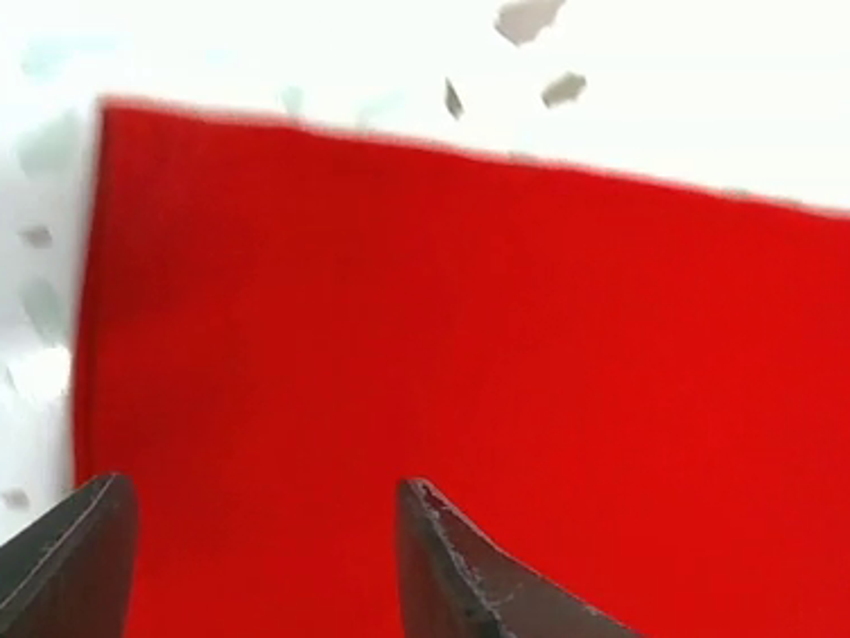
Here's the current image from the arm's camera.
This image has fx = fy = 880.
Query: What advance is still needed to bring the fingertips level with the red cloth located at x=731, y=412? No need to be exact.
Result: 9 cm
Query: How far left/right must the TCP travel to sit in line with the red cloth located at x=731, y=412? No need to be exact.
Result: 14 cm to the right
